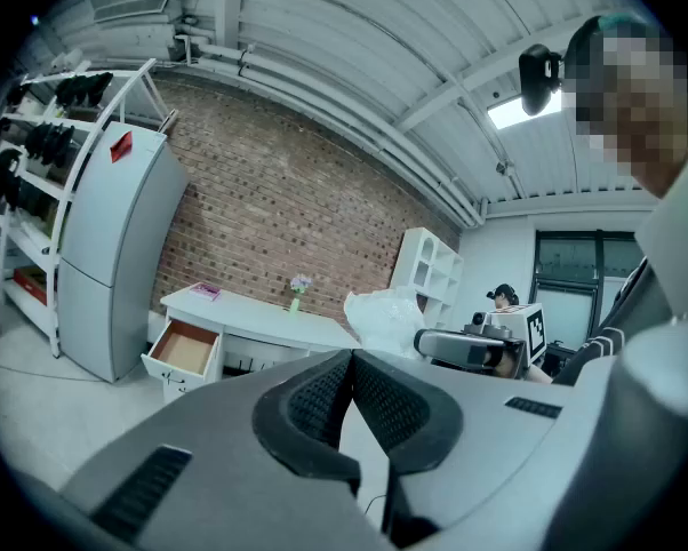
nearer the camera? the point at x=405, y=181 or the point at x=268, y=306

the point at x=268, y=306

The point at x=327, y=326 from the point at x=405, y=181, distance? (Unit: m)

2.11 m

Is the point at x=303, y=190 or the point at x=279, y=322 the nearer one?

the point at x=279, y=322

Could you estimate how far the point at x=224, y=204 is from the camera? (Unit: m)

1.28 m

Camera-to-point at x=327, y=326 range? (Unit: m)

1.50 m

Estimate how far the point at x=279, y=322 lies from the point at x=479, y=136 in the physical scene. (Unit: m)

2.81 m

